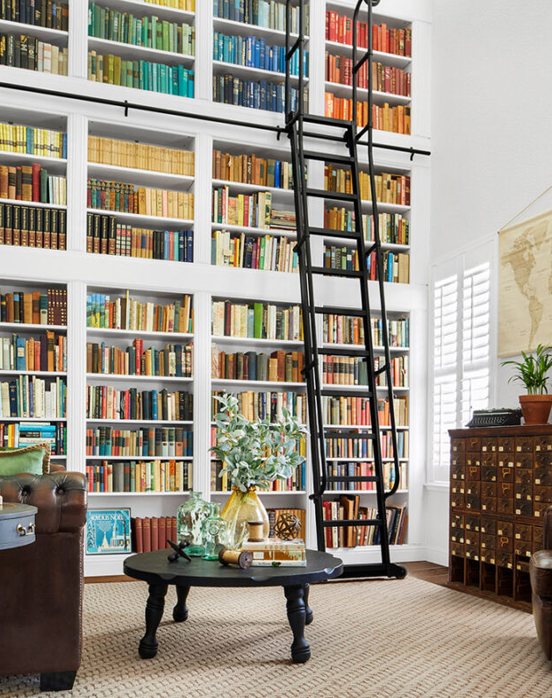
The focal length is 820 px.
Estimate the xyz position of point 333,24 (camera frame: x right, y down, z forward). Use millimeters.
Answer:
(458, -2564, 6452)

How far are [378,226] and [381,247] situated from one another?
403mm

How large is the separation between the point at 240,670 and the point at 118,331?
2.94 m

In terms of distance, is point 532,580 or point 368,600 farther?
point 368,600

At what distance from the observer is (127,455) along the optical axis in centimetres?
562

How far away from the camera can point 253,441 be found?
378cm

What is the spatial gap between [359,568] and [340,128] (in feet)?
11.1

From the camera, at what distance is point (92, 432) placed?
5569 mm

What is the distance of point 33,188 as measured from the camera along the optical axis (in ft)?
18.2

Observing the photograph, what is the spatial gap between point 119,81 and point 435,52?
257cm

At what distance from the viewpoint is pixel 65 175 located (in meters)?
5.85

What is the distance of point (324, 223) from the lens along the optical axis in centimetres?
638

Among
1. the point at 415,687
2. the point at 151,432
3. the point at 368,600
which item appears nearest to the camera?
the point at 415,687

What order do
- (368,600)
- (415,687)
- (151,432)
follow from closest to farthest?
(415,687) < (368,600) < (151,432)

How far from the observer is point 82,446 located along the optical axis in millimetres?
5505

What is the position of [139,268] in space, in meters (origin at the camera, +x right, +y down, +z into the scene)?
(-0.95, -0.56, 5.72)

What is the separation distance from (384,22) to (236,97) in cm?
157

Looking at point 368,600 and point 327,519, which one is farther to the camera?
point 327,519

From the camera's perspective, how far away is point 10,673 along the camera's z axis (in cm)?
291

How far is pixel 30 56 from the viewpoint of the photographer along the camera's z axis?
557 cm

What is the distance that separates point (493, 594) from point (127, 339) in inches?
119

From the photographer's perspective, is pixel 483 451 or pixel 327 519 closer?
pixel 483 451

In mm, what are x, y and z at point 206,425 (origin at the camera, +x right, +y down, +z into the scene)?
(-488, 540, 5815)
